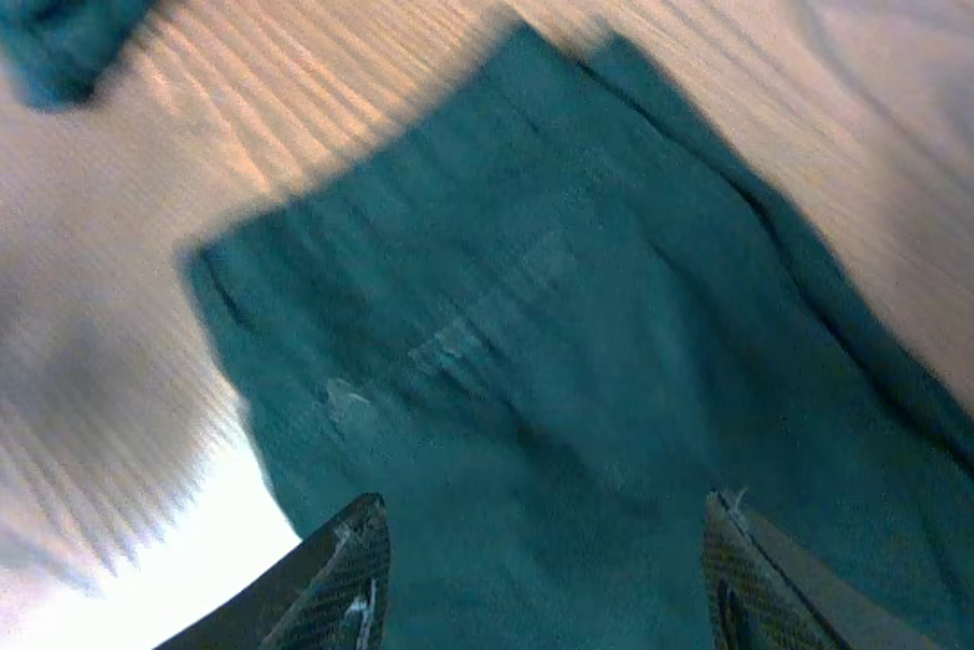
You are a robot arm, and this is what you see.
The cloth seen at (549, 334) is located 17 cm from the end effector's fingertips.
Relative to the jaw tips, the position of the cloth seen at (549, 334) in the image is higher.
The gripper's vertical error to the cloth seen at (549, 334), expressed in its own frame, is 4 cm down.
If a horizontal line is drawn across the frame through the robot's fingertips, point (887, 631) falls below it.
